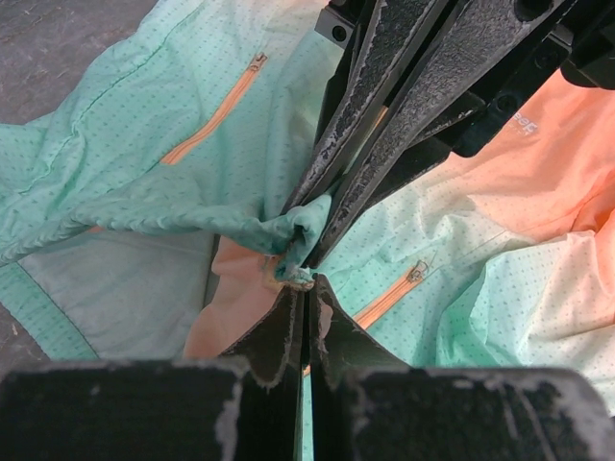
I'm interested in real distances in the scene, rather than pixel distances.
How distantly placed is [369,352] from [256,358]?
0.87 inches

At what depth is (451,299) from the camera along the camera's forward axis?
30.6 cm

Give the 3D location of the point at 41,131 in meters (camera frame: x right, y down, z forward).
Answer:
(-0.186, -0.070, 0.291)

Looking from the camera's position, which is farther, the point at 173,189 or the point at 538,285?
the point at 538,285

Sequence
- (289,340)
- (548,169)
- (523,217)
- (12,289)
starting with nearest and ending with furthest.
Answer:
(289,340), (12,289), (523,217), (548,169)

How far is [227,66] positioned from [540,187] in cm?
28.7

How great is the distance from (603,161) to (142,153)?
0.412 m

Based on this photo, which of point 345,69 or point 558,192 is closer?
point 345,69

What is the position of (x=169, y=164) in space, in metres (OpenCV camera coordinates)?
(-0.097, -0.047, 0.295)

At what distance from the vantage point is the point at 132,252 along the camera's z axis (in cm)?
27.6

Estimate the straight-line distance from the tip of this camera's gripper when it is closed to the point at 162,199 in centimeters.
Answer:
16.0

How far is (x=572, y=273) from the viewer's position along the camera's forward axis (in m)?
0.317

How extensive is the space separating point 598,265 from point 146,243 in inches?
13.26

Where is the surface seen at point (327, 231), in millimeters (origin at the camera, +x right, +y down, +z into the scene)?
(5, 0, 105)

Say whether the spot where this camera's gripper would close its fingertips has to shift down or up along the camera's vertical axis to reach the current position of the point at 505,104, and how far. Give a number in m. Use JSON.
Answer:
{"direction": "up", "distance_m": 0.062}

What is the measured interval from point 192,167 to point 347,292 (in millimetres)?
142

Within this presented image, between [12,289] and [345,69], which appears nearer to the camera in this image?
[345,69]

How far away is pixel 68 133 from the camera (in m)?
0.293

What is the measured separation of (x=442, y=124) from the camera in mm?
121

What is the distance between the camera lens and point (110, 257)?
27.3 centimetres

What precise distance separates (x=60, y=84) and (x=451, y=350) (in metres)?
0.348

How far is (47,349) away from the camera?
0.821ft

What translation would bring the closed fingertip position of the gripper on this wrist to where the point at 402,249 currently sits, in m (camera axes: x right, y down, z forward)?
(0.071, -0.005, 0.164)

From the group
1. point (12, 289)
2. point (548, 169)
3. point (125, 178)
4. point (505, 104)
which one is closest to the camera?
point (505, 104)

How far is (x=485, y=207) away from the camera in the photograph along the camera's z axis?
0.339 meters

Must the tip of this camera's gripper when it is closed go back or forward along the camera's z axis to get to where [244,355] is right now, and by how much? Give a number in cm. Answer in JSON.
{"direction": "back", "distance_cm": 6.9}

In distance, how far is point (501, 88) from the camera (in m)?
0.132
